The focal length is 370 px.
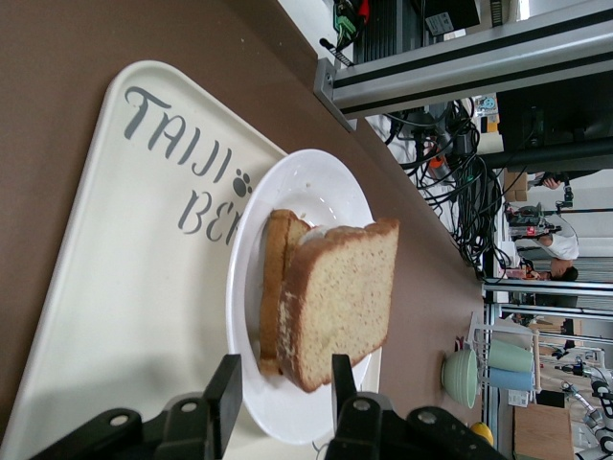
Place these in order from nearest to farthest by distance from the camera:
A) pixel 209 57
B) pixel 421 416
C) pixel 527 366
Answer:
1. pixel 421 416
2. pixel 209 57
3. pixel 527 366

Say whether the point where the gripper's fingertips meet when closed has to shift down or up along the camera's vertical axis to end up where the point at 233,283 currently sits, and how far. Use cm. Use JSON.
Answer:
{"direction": "up", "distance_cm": 3.5}

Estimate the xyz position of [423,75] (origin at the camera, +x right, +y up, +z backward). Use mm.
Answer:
(101, 141, -327)

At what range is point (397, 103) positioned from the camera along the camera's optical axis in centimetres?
36.1

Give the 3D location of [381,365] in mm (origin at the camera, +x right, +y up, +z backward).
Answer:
(95, -173, -489)

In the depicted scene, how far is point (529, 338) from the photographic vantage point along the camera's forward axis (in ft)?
3.345

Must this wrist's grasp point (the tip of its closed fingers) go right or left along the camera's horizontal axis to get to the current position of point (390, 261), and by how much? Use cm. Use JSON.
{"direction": "right", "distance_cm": 7.7}

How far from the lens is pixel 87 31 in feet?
0.577

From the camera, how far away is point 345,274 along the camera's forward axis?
247mm

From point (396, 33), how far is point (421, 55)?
11.8cm

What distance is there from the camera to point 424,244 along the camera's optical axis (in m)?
0.680

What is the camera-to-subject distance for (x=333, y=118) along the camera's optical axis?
38.9 cm

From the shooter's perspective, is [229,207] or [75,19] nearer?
[75,19]

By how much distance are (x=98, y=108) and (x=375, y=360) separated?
0.393 meters

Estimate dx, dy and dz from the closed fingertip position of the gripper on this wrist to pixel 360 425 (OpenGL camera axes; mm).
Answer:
(25, 8, 60)

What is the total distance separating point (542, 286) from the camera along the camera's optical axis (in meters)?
1.249

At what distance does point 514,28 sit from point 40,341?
377 mm

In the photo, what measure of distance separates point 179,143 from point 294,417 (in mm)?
206

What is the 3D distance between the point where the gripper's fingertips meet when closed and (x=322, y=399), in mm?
168

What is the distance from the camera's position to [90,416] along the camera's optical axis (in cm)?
17.1

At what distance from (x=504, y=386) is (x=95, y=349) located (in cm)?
115.7

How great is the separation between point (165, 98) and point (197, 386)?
0.172m

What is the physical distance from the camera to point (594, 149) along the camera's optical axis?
0.806 m

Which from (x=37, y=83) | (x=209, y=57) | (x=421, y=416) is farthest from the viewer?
(x=209, y=57)

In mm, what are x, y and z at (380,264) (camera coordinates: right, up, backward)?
(56, -24, -292)

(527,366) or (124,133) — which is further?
(527,366)

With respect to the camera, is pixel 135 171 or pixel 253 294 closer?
pixel 135 171
